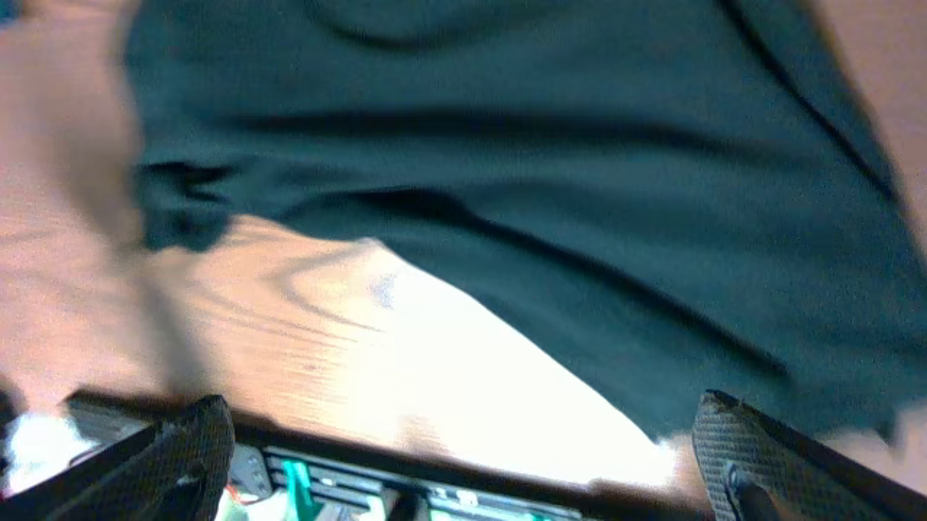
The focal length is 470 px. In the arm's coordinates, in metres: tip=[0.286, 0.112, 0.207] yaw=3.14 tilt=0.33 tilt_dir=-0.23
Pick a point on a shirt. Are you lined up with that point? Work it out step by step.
Shirt: at (551, 172)
Where the gripper would land: (574, 198)
Gap right in the image ≈ -0.016 m
Gap up in the image ≈ 0.014 m
Image right, in the arm's axes = (cos(yaw), sin(yaw)) = (cos(3.14), sin(3.14)) = (-1.000, 0.002)
Image up, in the arm's axes = (-sin(yaw), cos(yaw)) = (-0.002, -1.000)
Move = gap right * image right + gap up * image up = -0.016 * (-1.000, 0.002) + 0.014 * (-0.002, -1.000) = (0.016, -0.014) m
New position = tip + move = (0.286, 0.112) + (0.016, -0.014) = (0.302, 0.098) m
Distance to move = sqrt(0.016^2 + (-0.014)^2) = 0.021 m
Lined up (within 0.02 m)? 0.021 >= 0.02, so no
